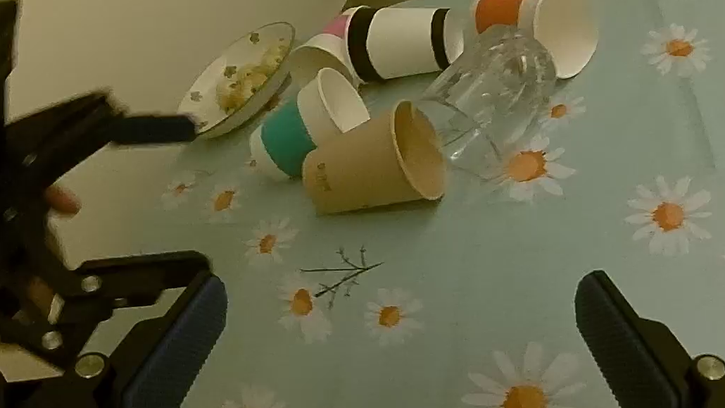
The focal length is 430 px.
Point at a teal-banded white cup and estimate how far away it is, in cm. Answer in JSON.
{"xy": [325, 108], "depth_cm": 32.3}
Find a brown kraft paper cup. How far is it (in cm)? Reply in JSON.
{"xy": [388, 158], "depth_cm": 26.8}
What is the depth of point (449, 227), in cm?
28.3
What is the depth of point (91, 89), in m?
0.655
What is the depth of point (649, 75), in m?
0.279
